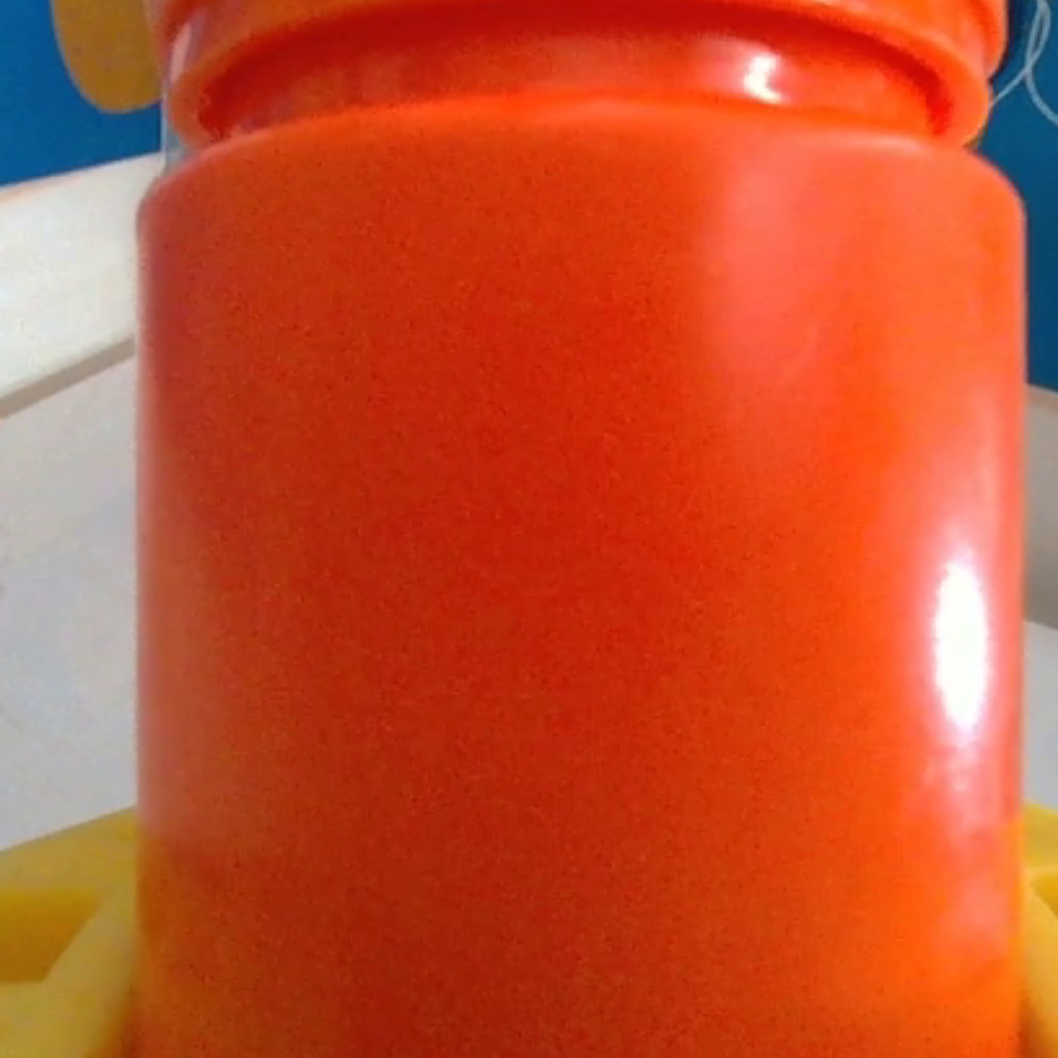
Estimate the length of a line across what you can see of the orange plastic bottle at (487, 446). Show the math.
Real size: about 5.0 cm
Endpoints: (143, 446), (1017, 446)
Size in the image = 1017 - 143 = 874 px
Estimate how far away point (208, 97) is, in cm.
6.1
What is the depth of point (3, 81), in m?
0.544
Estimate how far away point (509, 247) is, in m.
0.049
